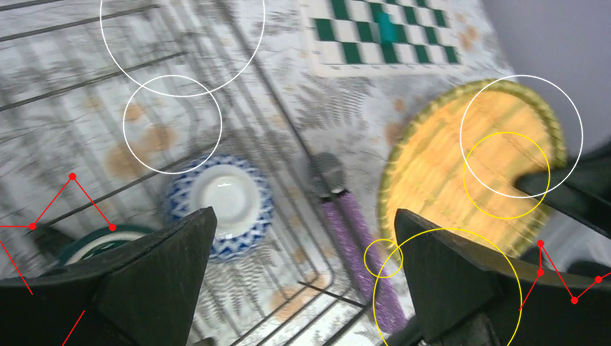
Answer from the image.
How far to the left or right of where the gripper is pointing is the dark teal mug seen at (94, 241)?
left: 5.5 inches
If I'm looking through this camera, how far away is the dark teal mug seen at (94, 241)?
about 8.1 inches
